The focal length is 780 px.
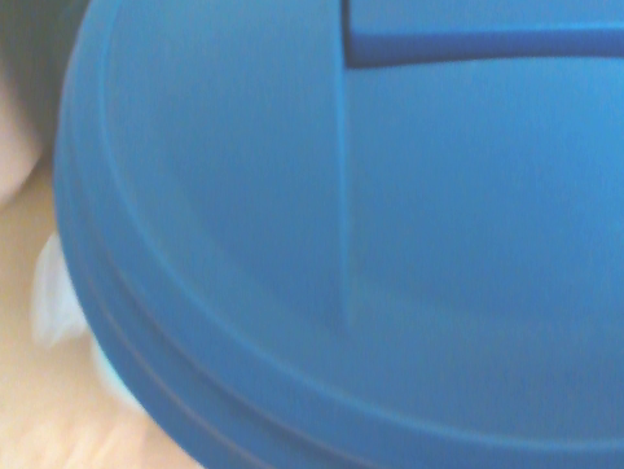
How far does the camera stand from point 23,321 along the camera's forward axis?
1.307 feet

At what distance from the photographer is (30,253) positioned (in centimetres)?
42.1

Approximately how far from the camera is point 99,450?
1.202 ft

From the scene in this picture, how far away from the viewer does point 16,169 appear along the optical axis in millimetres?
432

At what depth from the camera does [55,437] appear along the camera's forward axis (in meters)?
0.369

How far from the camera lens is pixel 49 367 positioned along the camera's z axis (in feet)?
1.268

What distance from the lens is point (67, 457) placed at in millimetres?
364

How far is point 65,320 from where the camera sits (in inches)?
15.38
